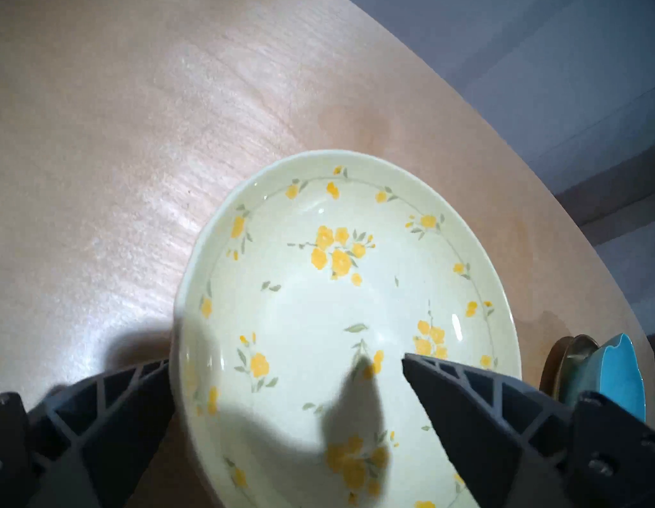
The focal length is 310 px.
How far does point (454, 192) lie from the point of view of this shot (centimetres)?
About 26.1 centimetres.
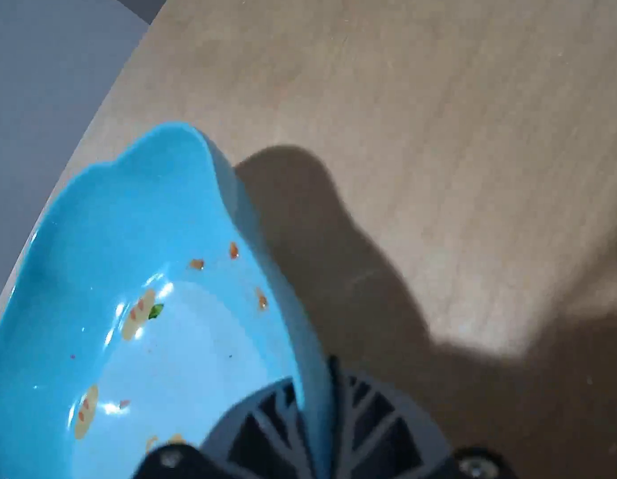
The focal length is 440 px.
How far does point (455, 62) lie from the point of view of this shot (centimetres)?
About 15.5 centimetres.
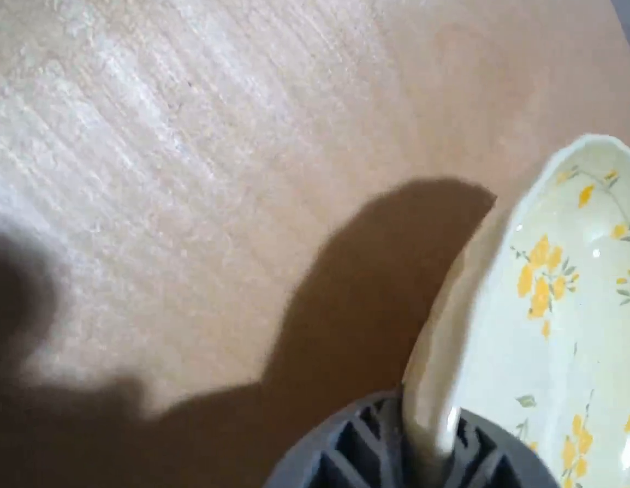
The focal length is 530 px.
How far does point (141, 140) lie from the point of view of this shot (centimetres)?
About 13.5 centimetres.
